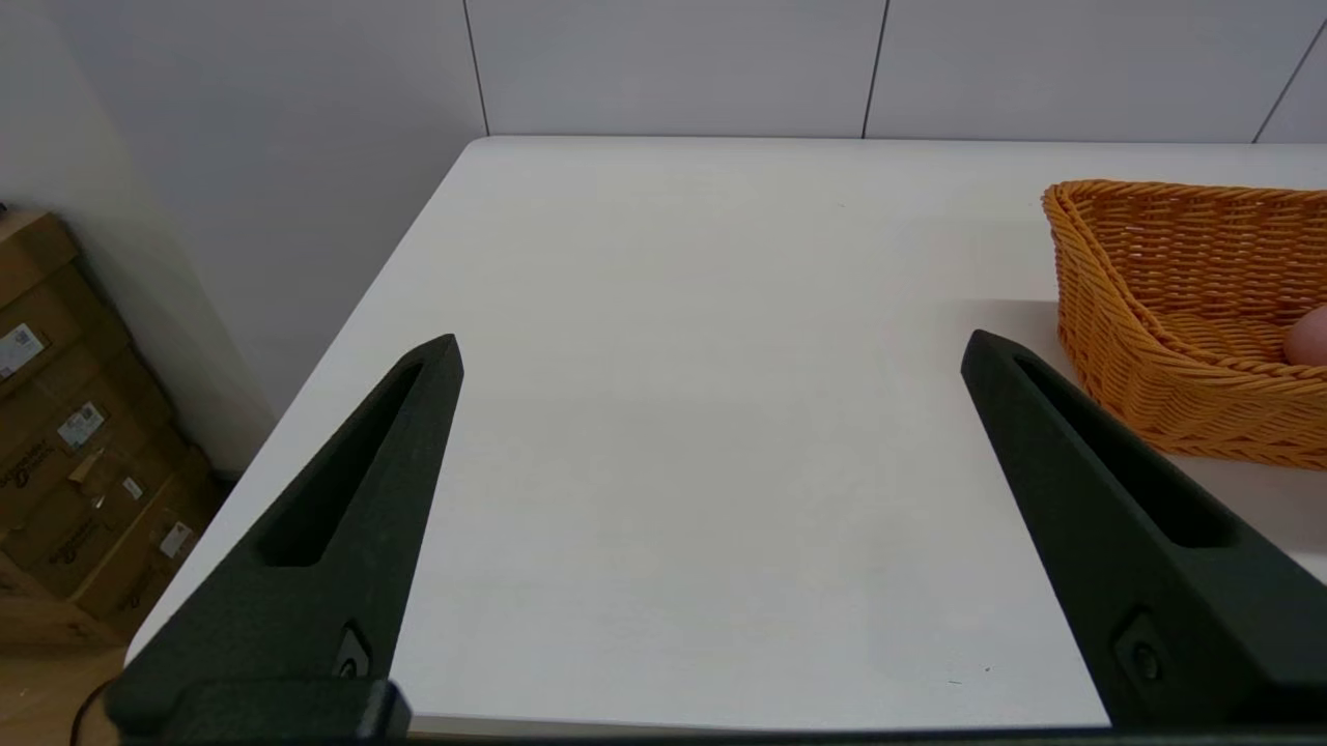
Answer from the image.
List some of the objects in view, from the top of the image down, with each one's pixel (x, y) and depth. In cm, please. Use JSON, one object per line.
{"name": "brown cardboard box", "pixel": [33, 245], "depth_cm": 84.1}
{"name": "brown wicker basket", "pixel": [1179, 304], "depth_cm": 46.3}
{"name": "brown cardboard box", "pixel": [49, 317], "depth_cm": 87.0}
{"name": "brown cardboard box", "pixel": [119, 410], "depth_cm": 98.6}
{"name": "brown cardboard box", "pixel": [22, 413], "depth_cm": 84.8}
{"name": "brown cardboard box", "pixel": [121, 486], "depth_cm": 100.2}
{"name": "brown cardboard box", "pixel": [64, 539], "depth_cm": 92.2}
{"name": "brown cardboard box", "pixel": [121, 591], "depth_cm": 101.8}

